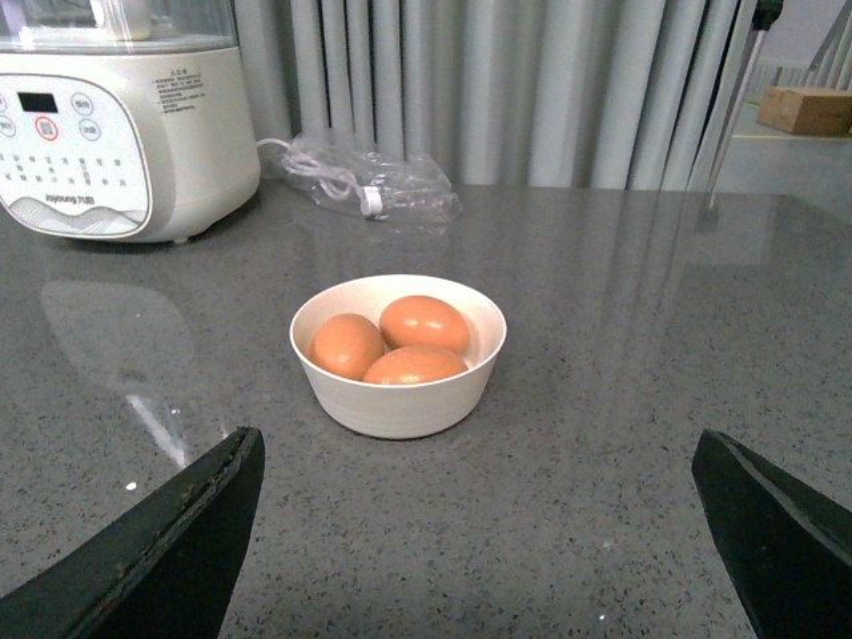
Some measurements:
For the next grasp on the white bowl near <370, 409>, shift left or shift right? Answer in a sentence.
With respect to the fingers, the white bowl is located on the left.
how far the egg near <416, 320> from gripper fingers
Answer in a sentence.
The distance from the fingertips to the egg near <416, 320> is 21.9 cm.
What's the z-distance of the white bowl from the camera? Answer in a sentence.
The distance from the camera to the white bowl is 26.1 cm.
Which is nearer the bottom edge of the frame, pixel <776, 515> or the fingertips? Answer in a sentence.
Pixel <776, 515> is nearer the bottom of the frame than the fingertips.
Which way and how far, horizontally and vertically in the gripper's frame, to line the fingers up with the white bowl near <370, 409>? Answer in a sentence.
The in-plane displacement from the gripper axis to the white bowl near <370, 409> amounts to 3.6 cm left and 9.6 cm down.
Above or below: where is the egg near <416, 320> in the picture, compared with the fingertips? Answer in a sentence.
In the picture, the egg near <416, 320> is above the fingertips.
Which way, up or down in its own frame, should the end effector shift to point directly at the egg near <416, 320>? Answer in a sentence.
For pointing at the egg near <416, 320>, the required vertical shift in the gripper's frame is down.
